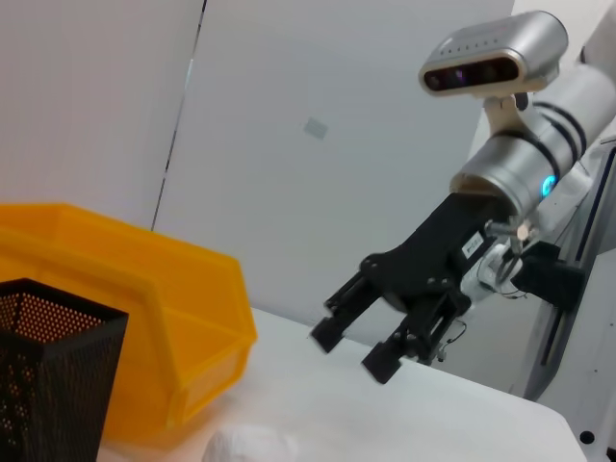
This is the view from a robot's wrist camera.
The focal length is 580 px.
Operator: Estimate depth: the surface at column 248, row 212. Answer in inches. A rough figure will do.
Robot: approx. 32 inches
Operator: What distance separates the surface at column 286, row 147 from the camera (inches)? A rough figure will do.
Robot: approx. 32 inches
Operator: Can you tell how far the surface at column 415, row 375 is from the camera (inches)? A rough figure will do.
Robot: approx. 28 inches
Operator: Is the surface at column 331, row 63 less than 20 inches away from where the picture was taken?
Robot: no
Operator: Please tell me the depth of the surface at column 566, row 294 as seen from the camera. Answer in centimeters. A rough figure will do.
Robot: approx. 199 centimeters
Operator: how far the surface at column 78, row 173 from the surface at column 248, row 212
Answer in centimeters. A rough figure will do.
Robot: approx. 24 centimeters
